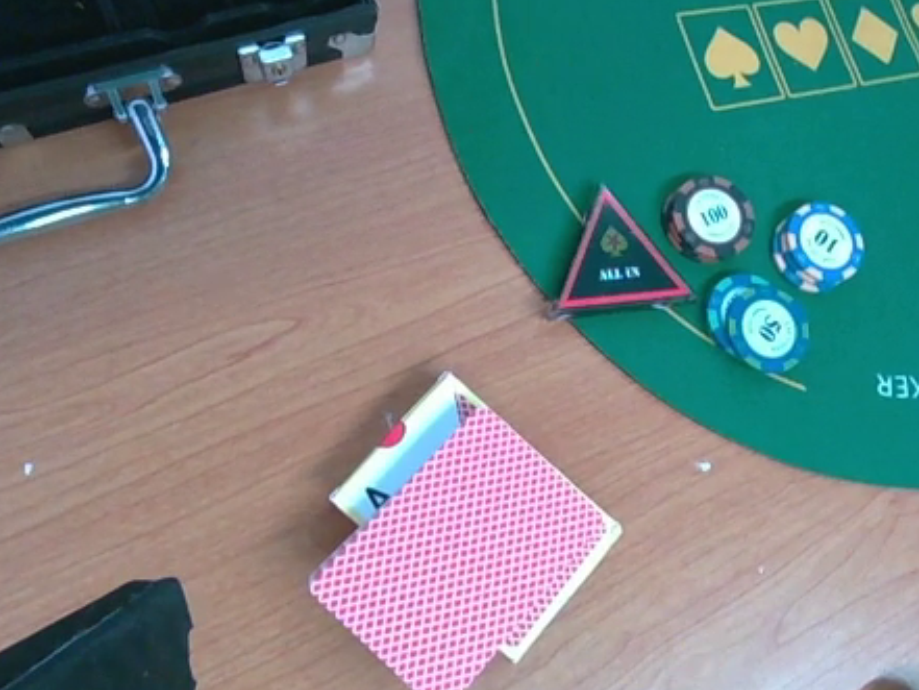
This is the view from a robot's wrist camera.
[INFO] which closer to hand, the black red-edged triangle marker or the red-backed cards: red-backed cards
